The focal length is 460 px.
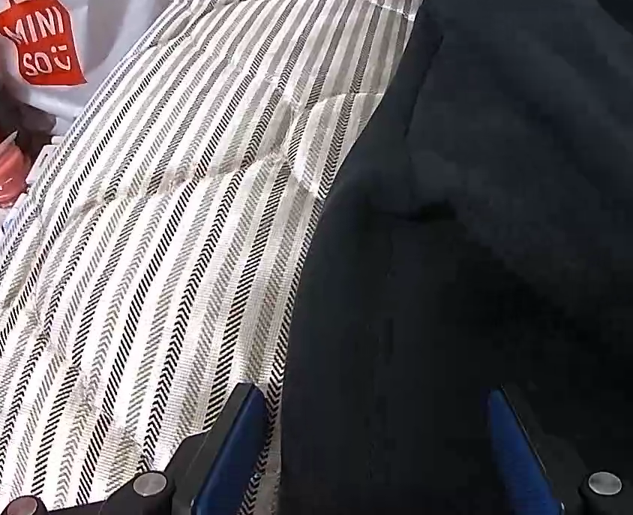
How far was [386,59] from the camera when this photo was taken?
21.0cm

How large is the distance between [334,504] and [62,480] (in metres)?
0.08

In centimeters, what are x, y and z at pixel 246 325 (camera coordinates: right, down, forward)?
(-2.1, 2.0, 13.6)

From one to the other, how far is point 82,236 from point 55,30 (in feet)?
0.87

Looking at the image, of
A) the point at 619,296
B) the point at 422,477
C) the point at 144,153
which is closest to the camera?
the point at 422,477

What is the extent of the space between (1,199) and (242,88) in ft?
1.04

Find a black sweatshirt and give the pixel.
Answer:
[610, 175]

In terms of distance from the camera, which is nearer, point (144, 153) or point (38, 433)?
point (38, 433)

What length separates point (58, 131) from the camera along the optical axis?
1.276 feet

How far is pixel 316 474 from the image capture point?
10.4 cm

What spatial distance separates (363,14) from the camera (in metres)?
0.23

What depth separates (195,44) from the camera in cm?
21.3

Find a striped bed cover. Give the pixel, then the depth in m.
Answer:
(145,235), 0.152 m

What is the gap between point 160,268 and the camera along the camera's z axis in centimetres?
14.5

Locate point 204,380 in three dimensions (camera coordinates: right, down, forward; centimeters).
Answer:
(-3.3, 3.5, 12.6)

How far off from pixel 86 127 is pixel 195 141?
55 mm

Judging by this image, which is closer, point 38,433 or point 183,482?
point 183,482

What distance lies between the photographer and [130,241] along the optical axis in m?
0.15

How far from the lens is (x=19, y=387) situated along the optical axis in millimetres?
120
